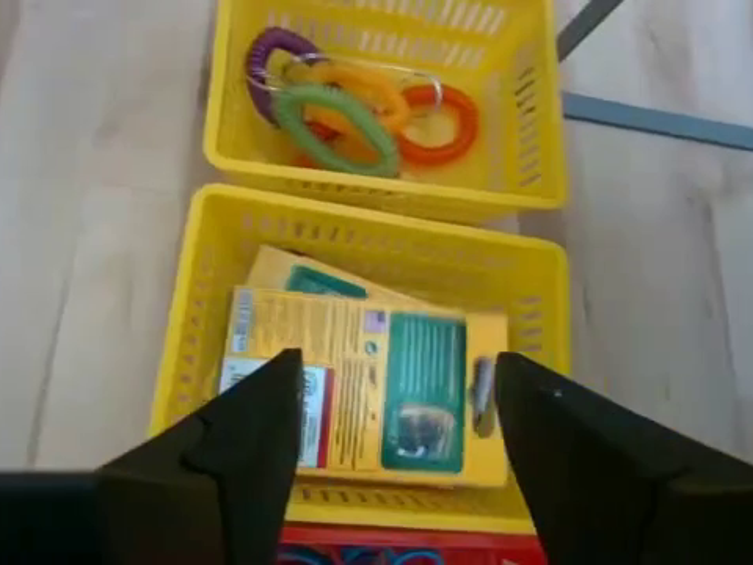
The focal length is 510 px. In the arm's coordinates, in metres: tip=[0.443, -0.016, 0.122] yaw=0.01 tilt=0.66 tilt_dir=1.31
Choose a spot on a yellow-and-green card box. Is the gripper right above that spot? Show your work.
Yellow-and-green card box: at (369, 385)
Where the gripper would land: (329, 396)
Error right in the image ≈ 0.015 m
Error up in the image ≈ 0.005 m
Image right, in the arm's axes = (cos(yaw), sin(yaw)) = (cos(0.01), sin(0.01)) = (1.000, 0.010)
Image up, in the arm's axes = (-sin(yaw), cos(yaw)) = (-0.010, 1.000)
Move = error right * image right + error up * image up = 0.015 * (1.000, 0.010) + 0.005 * (-0.010, 1.000) = (0.015, 0.005) m
Target = tip + move = (0.443, -0.016) + (0.015, 0.005) = (0.458, -0.011) m
Distance to move = sqrt(0.015^2 + 0.005^2) = 0.016 m
Lined up (within 0.02 m)? 0.016 < 0.02, so yes
